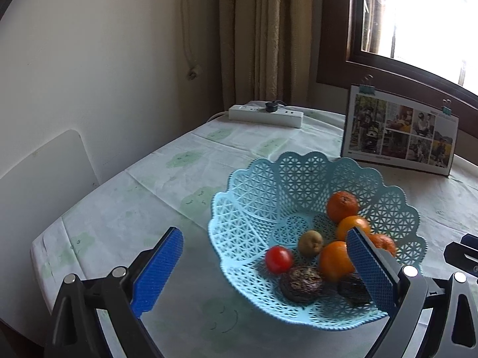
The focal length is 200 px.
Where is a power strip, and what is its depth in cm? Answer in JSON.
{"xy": [241, 112], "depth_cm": 49.1}
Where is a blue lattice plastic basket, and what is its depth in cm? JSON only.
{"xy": [271, 202], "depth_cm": 24.6}
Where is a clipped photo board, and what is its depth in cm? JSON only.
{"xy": [389, 129], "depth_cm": 33.3}
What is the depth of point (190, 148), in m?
0.380
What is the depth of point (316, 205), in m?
0.255
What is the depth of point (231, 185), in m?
0.214
